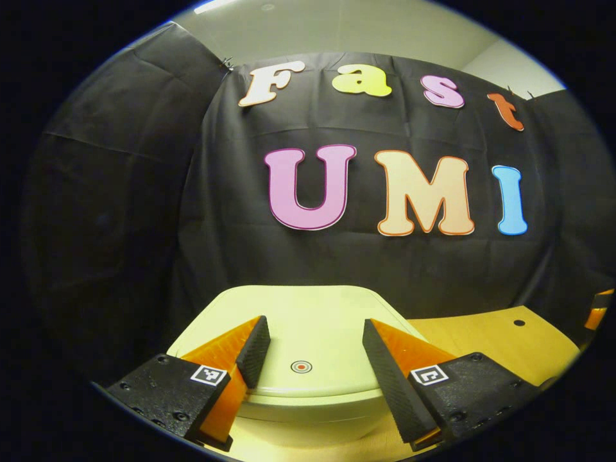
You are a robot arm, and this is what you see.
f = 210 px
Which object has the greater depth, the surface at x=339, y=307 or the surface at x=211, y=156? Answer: surface at x=211, y=156
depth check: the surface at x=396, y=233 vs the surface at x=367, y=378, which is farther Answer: surface at x=396, y=233
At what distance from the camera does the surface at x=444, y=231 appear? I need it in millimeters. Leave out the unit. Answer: 546
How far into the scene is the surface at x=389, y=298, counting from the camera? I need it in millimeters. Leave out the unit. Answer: 617
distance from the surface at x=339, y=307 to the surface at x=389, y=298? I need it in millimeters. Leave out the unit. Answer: 501
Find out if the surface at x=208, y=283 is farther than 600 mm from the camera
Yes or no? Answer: yes
